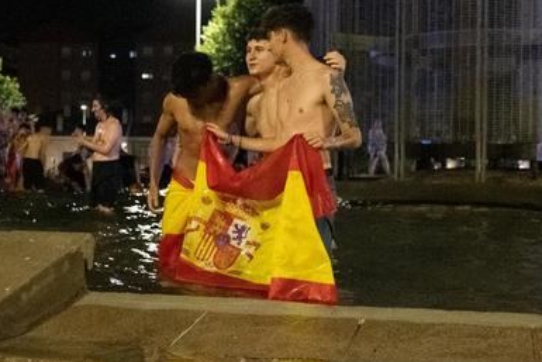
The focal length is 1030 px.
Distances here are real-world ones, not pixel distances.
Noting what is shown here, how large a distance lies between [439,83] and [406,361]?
1365 centimetres

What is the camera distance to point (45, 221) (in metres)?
12.8

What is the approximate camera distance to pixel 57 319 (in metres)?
4.24

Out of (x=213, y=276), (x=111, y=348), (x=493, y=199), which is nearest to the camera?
(x=111, y=348)

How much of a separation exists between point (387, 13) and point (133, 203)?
5375 millimetres

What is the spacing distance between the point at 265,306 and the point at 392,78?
43.1ft

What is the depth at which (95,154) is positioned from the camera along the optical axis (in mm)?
15149

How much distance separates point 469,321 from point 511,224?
9011 mm

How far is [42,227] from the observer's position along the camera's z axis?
38.7 ft

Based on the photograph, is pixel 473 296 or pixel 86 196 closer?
pixel 473 296

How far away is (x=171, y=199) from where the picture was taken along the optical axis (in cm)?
699

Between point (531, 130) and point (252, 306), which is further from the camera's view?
point (531, 130)

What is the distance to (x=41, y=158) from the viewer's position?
23415 mm

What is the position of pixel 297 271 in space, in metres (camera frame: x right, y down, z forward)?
(0.15, 0.50, 5.70)

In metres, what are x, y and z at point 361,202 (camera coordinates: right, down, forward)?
(1.43, 0.34, 16.48)

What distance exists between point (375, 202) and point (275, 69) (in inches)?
390

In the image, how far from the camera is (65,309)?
441cm

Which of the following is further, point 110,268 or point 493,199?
point 493,199

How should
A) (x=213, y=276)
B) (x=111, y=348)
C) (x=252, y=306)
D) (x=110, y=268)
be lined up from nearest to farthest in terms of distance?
(x=111, y=348)
(x=252, y=306)
(x=213, y=276)
(x=110, y=268)

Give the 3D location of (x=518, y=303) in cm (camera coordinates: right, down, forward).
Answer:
(153, 75, 644)

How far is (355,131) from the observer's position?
20.5ft

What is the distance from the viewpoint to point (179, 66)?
23.5ft

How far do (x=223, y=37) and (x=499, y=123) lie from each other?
79.1ft
